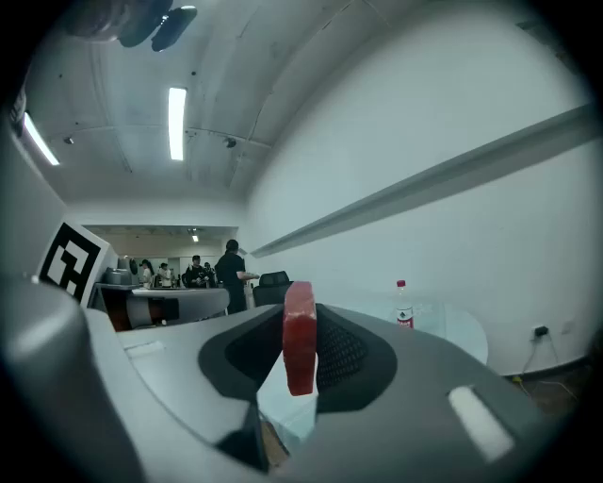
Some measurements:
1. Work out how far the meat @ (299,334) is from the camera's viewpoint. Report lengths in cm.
8.1
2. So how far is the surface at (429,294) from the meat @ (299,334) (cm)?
108.2
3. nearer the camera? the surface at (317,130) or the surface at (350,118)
surface at (350,118)
